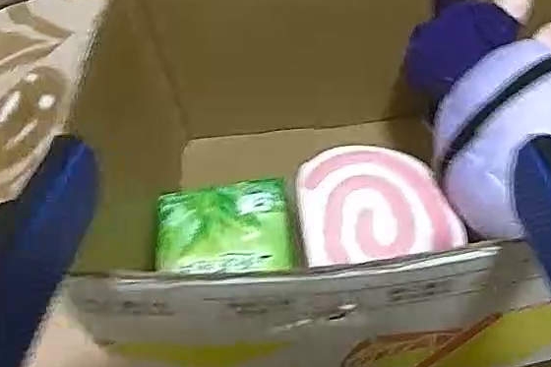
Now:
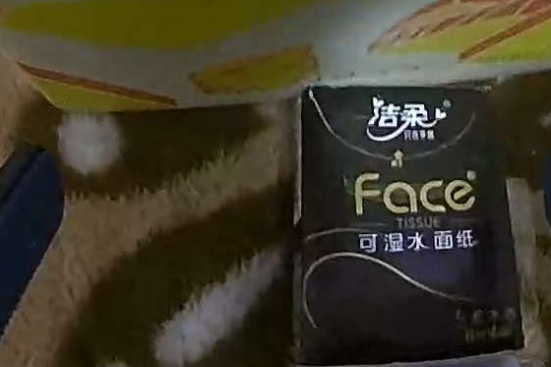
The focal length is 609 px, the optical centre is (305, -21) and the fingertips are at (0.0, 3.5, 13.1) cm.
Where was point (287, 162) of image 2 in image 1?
out of view
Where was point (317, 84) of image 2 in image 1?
out of view
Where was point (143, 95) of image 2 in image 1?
out of view
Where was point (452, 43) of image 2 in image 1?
[399, 363]
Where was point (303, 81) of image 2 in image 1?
out of view
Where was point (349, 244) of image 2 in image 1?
out of view
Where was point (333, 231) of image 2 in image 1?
out of view
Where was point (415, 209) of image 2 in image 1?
out of view
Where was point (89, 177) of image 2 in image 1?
out of view
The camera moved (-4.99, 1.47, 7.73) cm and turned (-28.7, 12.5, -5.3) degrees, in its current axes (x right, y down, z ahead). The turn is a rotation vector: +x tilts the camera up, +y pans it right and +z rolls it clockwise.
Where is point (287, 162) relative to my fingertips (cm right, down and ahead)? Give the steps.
Same point in image 1: out of view, so can't triangulate
Depth by eye ≈ 14.8 cm
Right of the camera ≈ -0.5 cm
Down from the camera ≈ 4.6 cm
Offset = (right, down, depth) - fingertips = (-0.5, 4.6, 14.8) - (0.0, 3.5, 13.1) = (-0.5, 1.1, 1.7) cm
Would the fingertips close on that exact spot? maybe
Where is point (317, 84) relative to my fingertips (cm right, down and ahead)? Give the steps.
Same point in image 1: out of view, so can't triangulate
Depth by eye ≈ 13.9 cm
Right of the camera = (x - centre x) · depth / focal length = (317 - 305) · 13.9 / 609 = 0.3 cm
Down from the camera = (y - centre y) · depth / focal length = (84 - (-21)) · 13.9 / 609 = 2.4 cm
Offset = (right, down, depth) - fingertips = (0.3, 2.4, 13.9) - (0.0, 3.5, 13.1) = (0.3, -1.1, 0.8) cm
Would the fingertips close on that exact spot? maybe
